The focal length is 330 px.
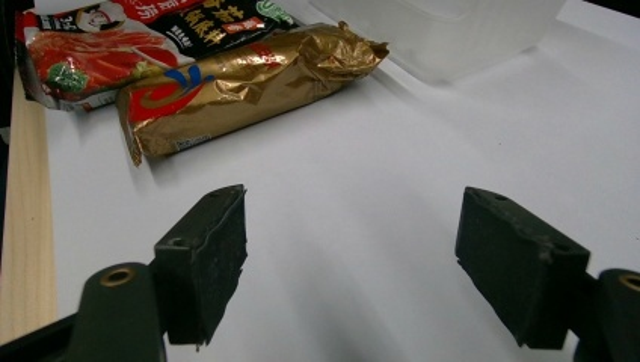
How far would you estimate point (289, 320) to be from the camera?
14.3 cm

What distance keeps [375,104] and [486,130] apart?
0.254ft

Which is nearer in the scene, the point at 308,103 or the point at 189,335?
the point at 189,335

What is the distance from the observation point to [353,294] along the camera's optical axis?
0.149 m

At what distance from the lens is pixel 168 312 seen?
0.069 metres

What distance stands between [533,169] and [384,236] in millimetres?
102

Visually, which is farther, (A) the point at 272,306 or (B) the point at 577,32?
(B) the point at 577,32

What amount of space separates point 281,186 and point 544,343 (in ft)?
0.479

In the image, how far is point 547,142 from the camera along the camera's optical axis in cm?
20.7

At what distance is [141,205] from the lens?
0.190 m

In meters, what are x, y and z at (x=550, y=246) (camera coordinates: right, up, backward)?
(0.047, -0.013, -0.066)

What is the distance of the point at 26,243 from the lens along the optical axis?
18.9 cm

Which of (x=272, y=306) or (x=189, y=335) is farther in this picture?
(x=272, y=306)

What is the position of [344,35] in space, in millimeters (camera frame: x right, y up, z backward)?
(18, 105, -236)

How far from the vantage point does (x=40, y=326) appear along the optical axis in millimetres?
154

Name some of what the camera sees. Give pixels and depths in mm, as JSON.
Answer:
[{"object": "red pouch", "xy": [113, 46], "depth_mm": 252}, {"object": "frosted box", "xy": [444, 30], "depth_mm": 217}]

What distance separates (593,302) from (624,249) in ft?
0.437

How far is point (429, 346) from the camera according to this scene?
133 mm
